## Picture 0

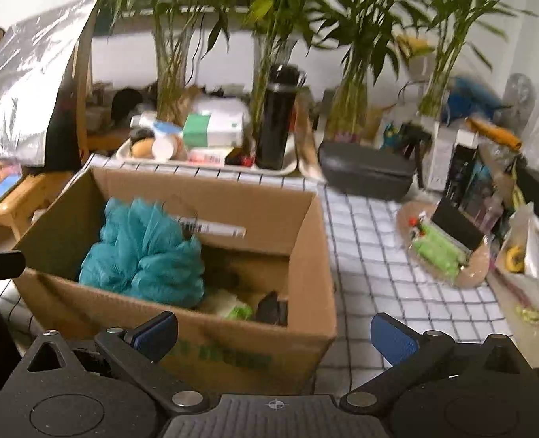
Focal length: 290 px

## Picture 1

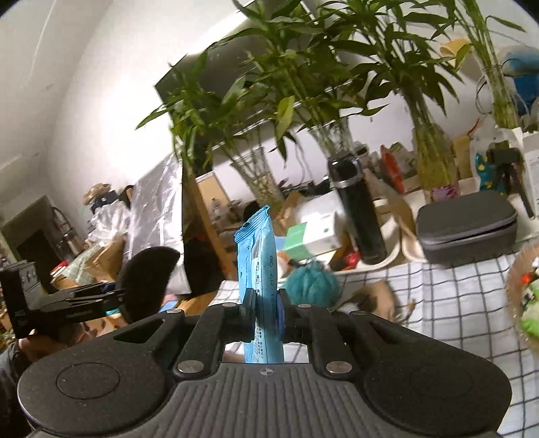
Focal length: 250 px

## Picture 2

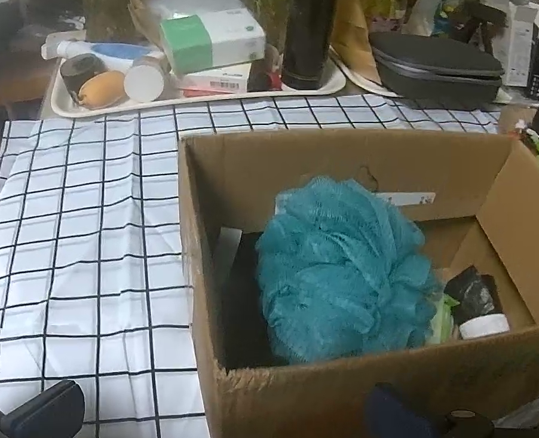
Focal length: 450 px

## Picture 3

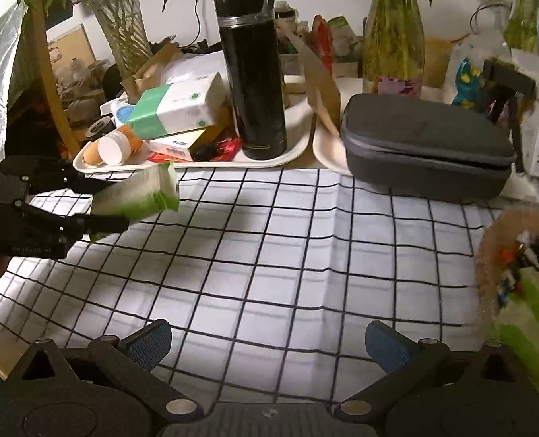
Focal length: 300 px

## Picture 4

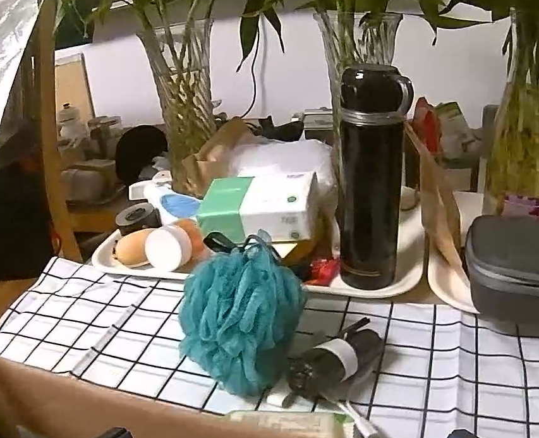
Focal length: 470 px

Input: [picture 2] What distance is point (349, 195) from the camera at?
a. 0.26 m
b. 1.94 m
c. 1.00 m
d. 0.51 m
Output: a.
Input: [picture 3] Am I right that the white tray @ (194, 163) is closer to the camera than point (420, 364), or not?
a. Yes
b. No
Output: b.
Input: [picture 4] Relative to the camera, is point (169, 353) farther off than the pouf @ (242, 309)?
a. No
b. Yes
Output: b.
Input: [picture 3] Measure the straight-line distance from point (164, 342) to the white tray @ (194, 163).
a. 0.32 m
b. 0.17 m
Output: a.
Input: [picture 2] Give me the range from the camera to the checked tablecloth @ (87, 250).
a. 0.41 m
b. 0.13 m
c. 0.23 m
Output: a.
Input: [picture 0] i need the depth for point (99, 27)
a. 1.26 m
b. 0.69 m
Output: b.
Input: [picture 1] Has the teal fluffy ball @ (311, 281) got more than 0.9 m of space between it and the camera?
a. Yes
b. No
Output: b.
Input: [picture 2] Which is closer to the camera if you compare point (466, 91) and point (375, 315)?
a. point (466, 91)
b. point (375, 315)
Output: b.
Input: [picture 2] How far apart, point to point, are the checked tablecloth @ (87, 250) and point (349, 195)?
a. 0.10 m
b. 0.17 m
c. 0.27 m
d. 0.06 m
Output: c.
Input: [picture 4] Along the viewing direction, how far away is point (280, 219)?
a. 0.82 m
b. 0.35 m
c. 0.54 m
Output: c.
